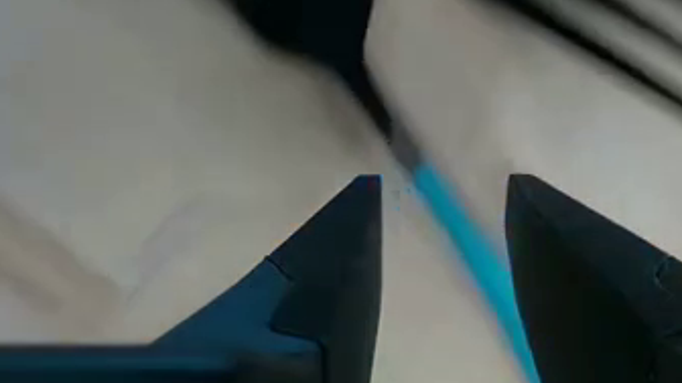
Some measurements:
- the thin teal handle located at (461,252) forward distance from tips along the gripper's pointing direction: 2.0cm.
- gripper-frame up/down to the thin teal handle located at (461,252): Down 2.2cm.
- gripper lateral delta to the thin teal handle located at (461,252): Right 0.3cm.
